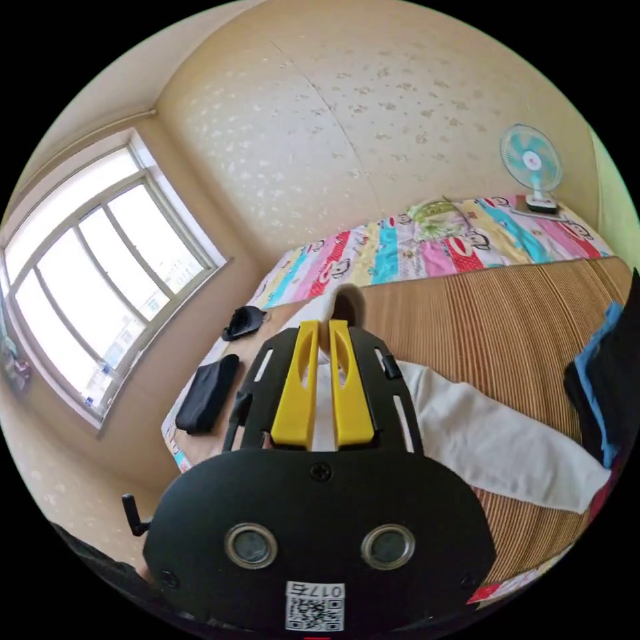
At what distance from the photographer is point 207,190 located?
1394 mm

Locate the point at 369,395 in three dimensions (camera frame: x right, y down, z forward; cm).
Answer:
(2.0, 3.0, 7.0)

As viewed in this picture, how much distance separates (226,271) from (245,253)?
0.29m

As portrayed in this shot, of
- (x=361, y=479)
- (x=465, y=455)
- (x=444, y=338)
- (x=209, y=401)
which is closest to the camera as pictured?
(x=361, y=479)

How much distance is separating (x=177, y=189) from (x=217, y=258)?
2.630 ft

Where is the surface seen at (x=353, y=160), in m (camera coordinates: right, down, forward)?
(0.215, -1.033, 0.952)

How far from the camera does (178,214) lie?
1.30 m

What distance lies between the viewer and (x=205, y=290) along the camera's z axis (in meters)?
1.44

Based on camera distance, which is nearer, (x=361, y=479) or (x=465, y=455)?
(x=361, y=479)

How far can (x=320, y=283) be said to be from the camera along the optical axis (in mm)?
934

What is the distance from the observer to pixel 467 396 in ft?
0.89

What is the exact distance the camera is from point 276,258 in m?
1.76

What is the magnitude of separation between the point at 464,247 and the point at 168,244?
212.2 cm

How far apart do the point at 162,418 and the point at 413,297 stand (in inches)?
68.52

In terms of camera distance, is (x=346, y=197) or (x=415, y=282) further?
(x=346, y=197)

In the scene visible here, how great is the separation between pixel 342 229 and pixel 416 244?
716mm

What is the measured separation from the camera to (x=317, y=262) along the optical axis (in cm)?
116.5

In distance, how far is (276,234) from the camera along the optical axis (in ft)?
5.17

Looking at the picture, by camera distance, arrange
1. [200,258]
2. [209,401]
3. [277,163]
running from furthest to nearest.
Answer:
1. [200,258]
2. [277,163]
3. [209,401]

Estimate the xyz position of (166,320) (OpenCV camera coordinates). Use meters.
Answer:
(-1.220, -0.011, 1.199)

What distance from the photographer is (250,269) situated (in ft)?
5.88

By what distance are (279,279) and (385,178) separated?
3.240 feet

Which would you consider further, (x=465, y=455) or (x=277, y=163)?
(x=277, y=163)
